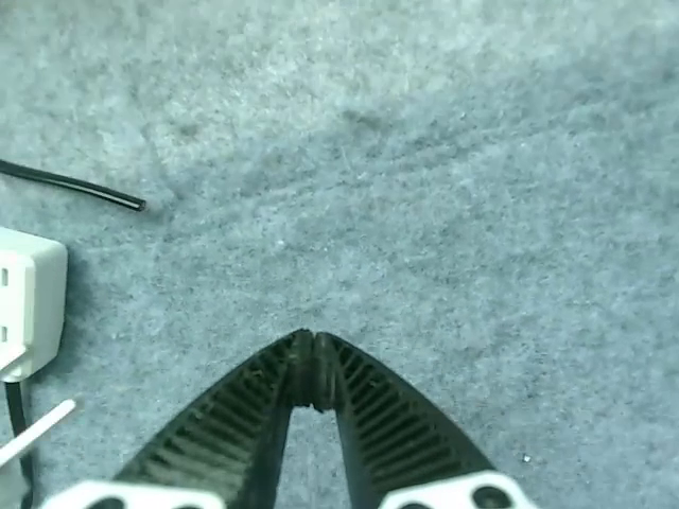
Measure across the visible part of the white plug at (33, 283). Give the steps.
Physical span ≈ 5.0 cm
Endpoints: (33, 235), (33, 372)
Span in pixels = 372 - 235 = 137 px
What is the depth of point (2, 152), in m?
0.177
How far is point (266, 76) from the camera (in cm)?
16.6
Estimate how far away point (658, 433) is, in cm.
17.6
